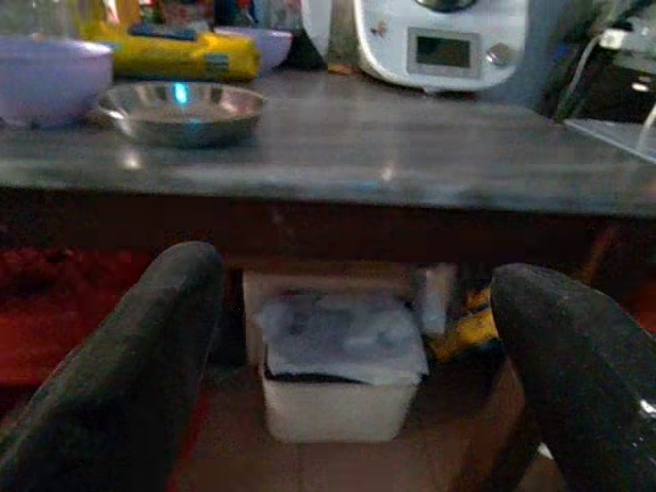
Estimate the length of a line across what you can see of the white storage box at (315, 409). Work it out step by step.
Real size ≈ 29.3 cm
Opposite edges: (266, 404), (404, 419)
Size in pixels = √((404 − 266)² + (419 − 404)²) = 139 px
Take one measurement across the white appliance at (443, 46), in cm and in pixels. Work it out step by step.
Real size ≈ 27.2 cm
Opposite edges: (360, 46), (524, 46)
Size in pixels = 524 − 360 = 164 px
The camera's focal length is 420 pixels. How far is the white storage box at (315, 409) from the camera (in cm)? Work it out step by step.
Distance from the camera = focal length × real size ÷ size in pixels = 420 × 29.3 ÷ 139 = 88.5 cm
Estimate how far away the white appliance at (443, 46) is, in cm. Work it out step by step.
Distance from the camera = focal length × real size ÷ size in pixels = 420 × 27.2 ÷ 164 = 69.7 cm
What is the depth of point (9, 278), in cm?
58.8
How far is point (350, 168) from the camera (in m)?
0.359
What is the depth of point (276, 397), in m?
0.800
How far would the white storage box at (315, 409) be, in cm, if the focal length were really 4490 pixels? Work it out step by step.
Distance from the camera = focal length × real size ÷ size in pixels = 4490 × 29.3 ÷ 139 = 946.5 cm
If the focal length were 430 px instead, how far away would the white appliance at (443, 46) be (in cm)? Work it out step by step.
Distance from the camera = focal length × real size ÷ size in pixels = 430 × 27.2 ÷ 164 = 71.3 cm
